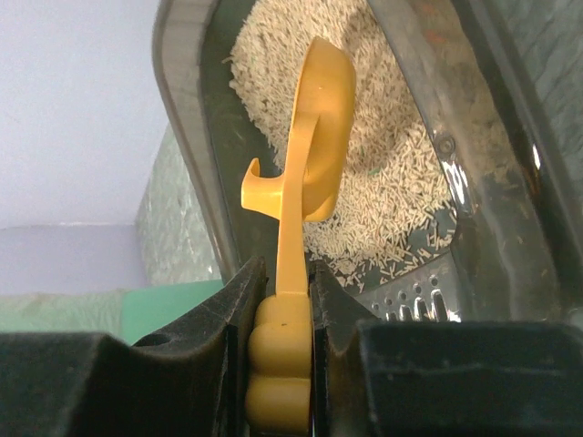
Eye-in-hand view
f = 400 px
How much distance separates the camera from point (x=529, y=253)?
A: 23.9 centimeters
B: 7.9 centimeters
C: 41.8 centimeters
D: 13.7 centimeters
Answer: D: 13.7 centimeters
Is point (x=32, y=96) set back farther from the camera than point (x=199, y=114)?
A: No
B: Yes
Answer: B: Yes
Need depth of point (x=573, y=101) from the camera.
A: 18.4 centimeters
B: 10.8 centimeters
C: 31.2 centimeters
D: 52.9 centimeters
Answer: A: 18.4 centimeters
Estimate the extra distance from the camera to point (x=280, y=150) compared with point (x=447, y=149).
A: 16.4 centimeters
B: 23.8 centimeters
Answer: B: 23.8 centimeters
